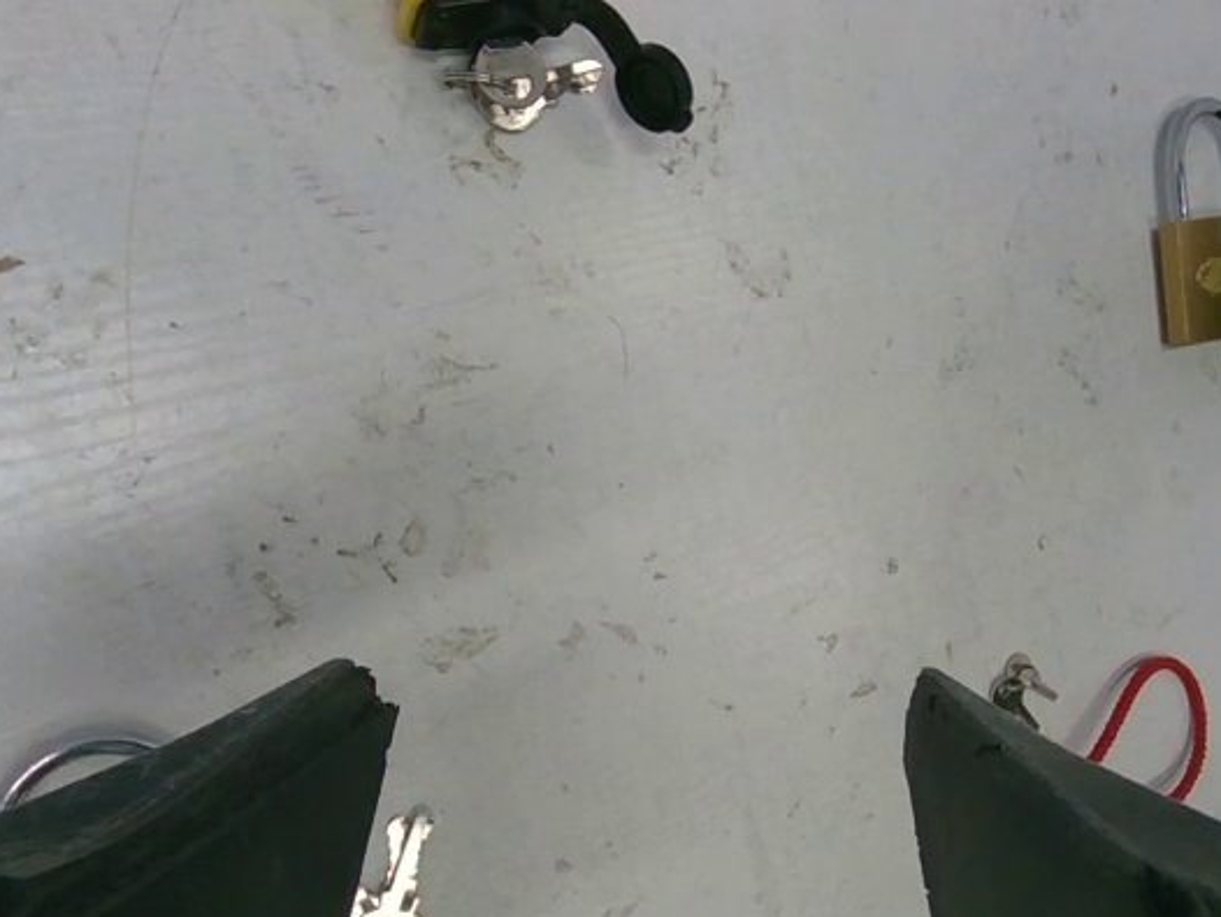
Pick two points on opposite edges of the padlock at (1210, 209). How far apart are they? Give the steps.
True size ≈ 10.3 cm
Opposite edges: (1203, 98), (1220, 337)
Apparent size = √((1220 - 1203)² + (337 - 98)²) = 240 px
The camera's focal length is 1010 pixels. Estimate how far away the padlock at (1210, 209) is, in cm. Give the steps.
Distance from the camera = focal length × true size / apparent size = 1010 × 10.3 / 240 = 43.3 cm
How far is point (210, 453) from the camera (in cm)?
24.4
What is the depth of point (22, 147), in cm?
22.1
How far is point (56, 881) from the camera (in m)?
0.072
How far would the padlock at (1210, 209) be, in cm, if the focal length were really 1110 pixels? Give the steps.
Distance from the camera = focal length × true size / apparent size = 1110 × 10.3 / 240 = 47.6 cm
